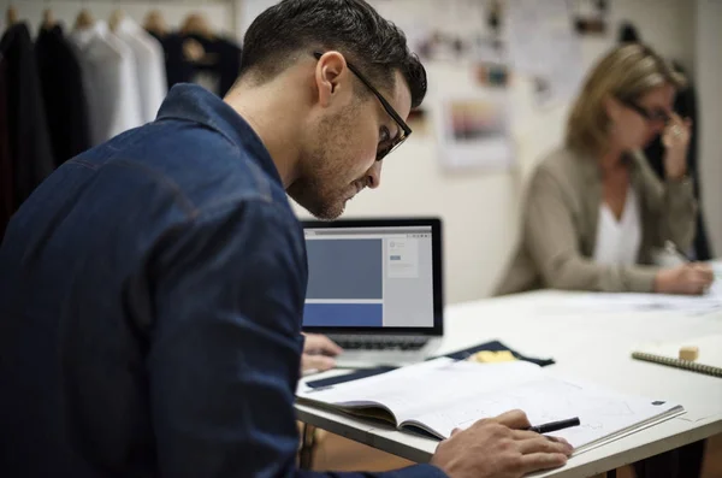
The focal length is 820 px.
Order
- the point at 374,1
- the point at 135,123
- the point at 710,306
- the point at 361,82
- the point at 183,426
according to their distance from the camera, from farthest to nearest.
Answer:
the point at 374,1, the point at 135,123, the point at 710,306, the point at 361,82, the point at 183,426

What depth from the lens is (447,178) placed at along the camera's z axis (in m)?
3.69

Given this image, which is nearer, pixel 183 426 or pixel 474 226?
pixel 183 426

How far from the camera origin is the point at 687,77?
14.3ft

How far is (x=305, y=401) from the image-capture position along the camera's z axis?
141 cm

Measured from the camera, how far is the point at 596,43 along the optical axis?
4109mm

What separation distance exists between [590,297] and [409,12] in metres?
1.68

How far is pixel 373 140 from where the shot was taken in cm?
110

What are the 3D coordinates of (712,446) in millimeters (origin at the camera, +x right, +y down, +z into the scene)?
(1190, 700, 2789)

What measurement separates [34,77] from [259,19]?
5.03 feet

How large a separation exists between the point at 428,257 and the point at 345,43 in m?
0.68

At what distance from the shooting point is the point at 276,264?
2.60ft

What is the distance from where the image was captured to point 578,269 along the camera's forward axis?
2.49m

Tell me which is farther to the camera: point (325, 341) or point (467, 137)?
point (467, 137)

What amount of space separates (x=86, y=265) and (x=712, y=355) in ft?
4.13

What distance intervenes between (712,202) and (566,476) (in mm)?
3817

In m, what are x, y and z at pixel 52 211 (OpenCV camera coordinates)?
(-0.33, -0.03, 0.89)

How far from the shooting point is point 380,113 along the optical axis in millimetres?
1109

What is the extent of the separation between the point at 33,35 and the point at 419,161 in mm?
1637

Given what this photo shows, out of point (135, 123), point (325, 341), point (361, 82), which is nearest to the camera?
point (361, 82)

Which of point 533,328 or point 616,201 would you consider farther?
point 616,201

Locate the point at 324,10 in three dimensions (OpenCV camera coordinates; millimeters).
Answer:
(-48, -300, 1082)

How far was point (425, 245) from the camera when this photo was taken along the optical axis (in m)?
1.66
